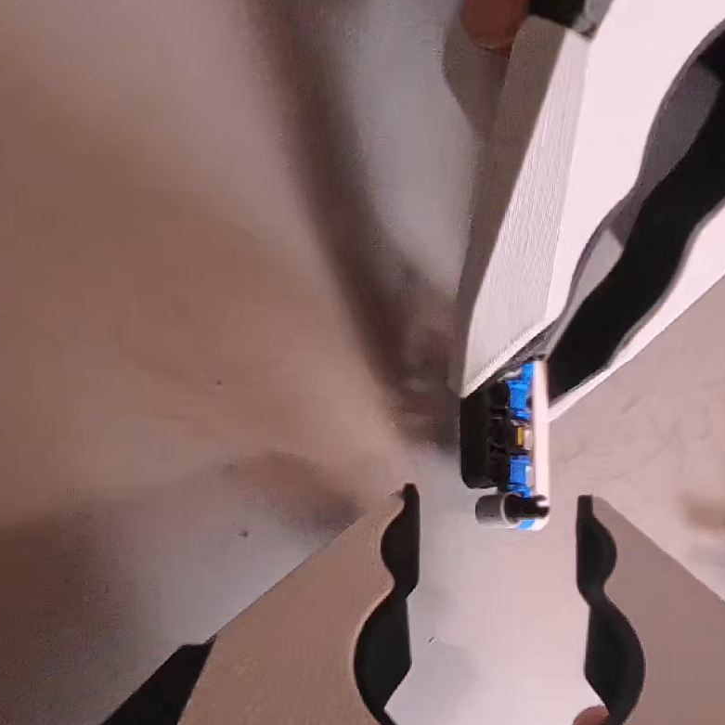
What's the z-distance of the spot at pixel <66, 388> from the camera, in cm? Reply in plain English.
Roughly 16.0 centimeters.
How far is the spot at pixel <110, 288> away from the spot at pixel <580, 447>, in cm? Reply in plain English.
Roughly 10.8 centimeters in a straight line.
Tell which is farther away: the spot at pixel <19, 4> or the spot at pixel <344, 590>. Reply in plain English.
The spot at pixel <19, 4> is the more distant one.
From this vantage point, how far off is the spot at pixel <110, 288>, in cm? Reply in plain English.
It's about 16.6 centimeters away.
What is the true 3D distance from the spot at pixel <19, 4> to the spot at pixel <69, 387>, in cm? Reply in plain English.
Around 6.9 centimeters, point to point.
